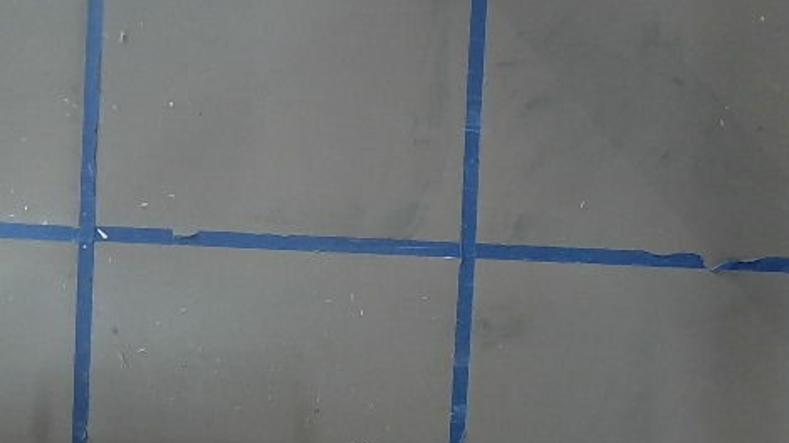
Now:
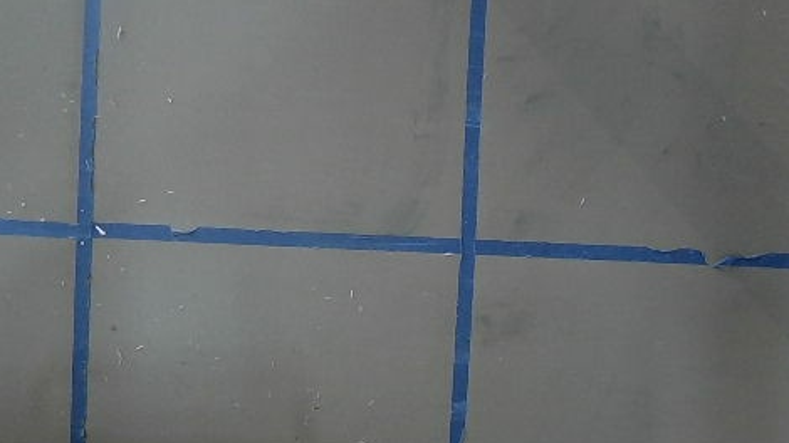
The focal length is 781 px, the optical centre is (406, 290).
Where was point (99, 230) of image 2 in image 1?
[101, 234]
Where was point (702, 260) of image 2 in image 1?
[700, 264]
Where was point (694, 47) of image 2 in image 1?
[692, 52]
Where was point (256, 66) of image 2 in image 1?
[257, 70]
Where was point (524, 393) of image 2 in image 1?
[523, 396]
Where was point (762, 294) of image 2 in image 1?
[761, 297]
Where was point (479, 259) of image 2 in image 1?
[478, 262]
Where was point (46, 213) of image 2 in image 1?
[48, 217]
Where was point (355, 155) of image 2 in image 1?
[355, 159]
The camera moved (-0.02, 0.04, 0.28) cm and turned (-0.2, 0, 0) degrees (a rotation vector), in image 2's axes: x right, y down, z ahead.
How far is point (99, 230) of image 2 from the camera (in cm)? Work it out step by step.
Match in image 1: (101, 234)
Lens distortion: small
With the camera's turn undone = (101, 234) rotated by (0.2, 0, 0) degrees = (101, 231)
Disparity in x = 101 − 99 = 2 px, too small to triangulate
Depth ≈ 50.0 cm
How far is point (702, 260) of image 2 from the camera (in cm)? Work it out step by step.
Match in image 1: (700, 264)
Lens distortion: small
With the camera's turn undone = (700, 264) rotated by (0.2, 0, 0) degrees = (700, 261)
Disparity in x = 700 − 702 = -2 px, too small to triangulate
Depth ≈ 50.7 cm
